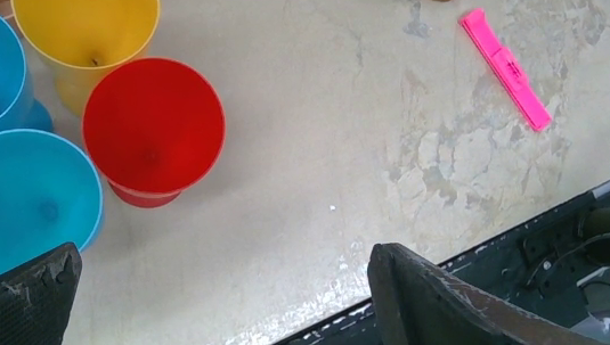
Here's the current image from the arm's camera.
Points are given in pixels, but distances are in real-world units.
Judging from the image, how far is the spot at (219,284) from the spot at (2,29)? Answer: approximately 27.4 cm
I want to know how far the spot at (527,79) is from the camera. Answer: approximately 58.9 cm
How far do you reckon the spot at (527,79) is from the spot at (575,58)? Answer: approximately 9.8 cm
distance camera the spot at (575,58) Answer: approximately 63.7 cm
What is the true 3D distance from the spot at (550,188) to the spot at (236,181)? Answer: approximately 37.3 cm
I want to know how far the spot at (236,181) is from the camera. Answer: approximately 46.3 cm
